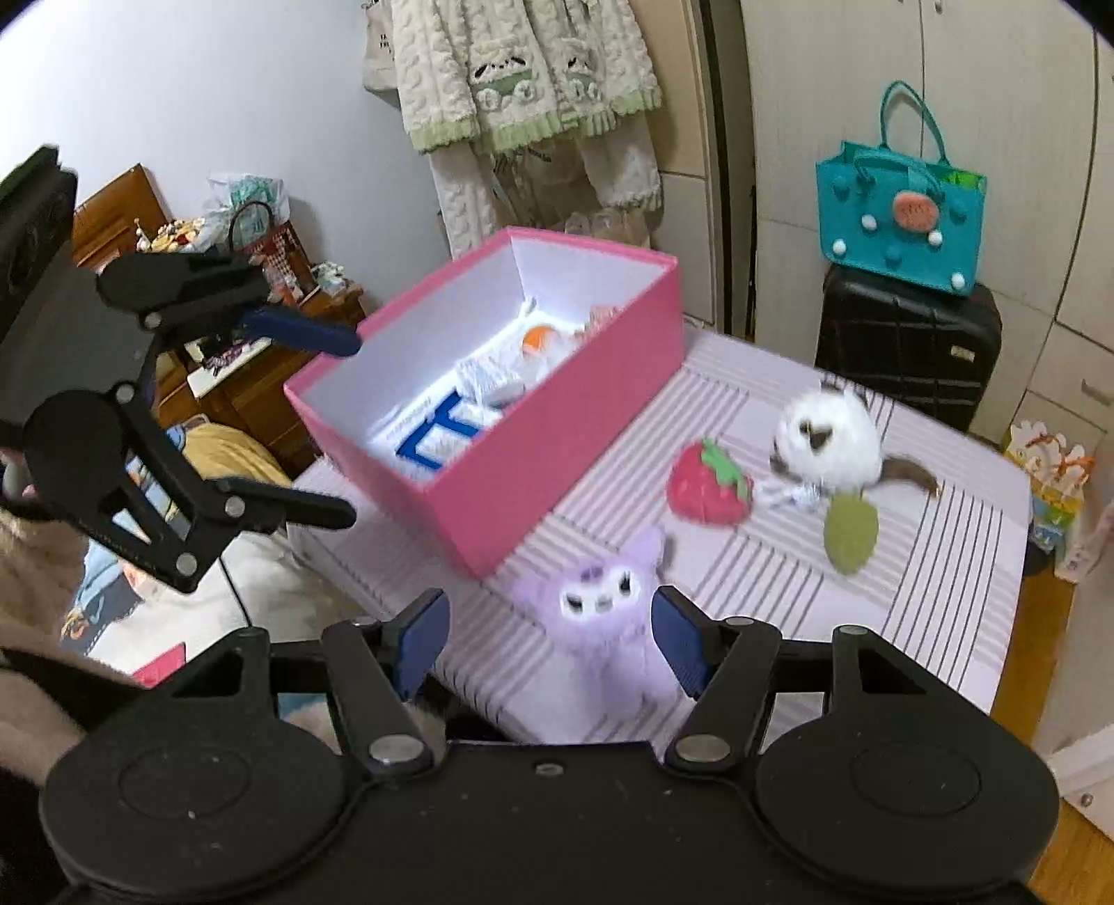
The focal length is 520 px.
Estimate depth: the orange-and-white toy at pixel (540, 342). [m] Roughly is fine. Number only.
0.48
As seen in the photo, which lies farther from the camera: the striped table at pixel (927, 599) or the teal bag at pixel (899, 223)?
teal bag
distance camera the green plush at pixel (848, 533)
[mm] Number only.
298
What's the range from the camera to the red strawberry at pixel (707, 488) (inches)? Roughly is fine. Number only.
13
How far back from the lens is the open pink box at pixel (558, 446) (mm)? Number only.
366
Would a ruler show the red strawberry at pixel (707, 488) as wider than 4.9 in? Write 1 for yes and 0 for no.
0
